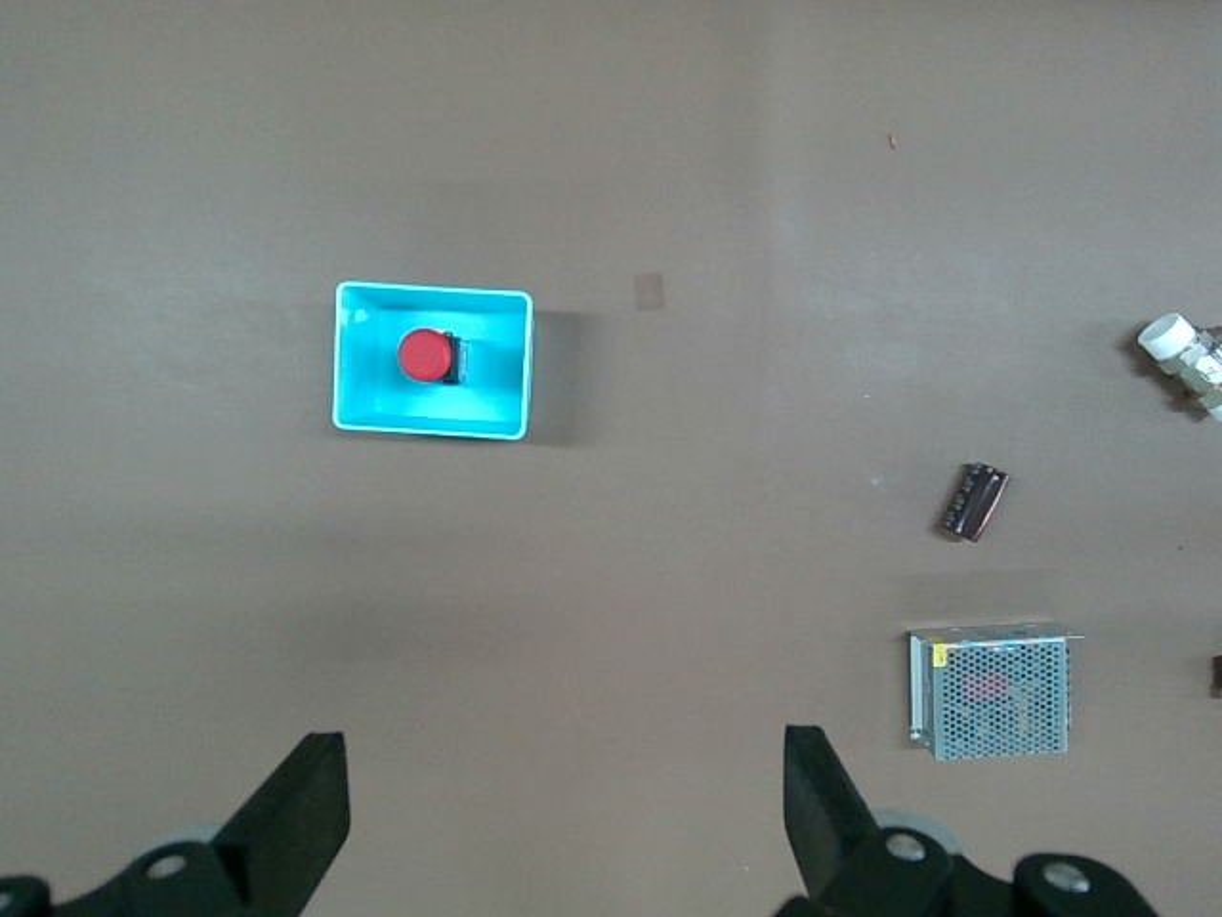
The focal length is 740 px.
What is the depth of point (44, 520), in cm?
62.2
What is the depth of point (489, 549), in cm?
62.3
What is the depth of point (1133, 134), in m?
0.587
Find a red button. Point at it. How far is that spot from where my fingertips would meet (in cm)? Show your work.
Where the fingertips would meet: pixel (570, 746), depth: about 16.4 cm
Red button: pixel (426, 352), depth: about 53.4 cm
Forward = object depth - fingertip depth = 53.4 - 16.4 = 37.0 cm
Right of the fingertips: about -12.7 cm
Down from the fingertips: about -14.5 cm
Distance = sqrt(forward^2 + right^2 + down^2) = sqrt(37.0^2 + (-12.7)^2 + (-14.5)^2) = 41.7 cm
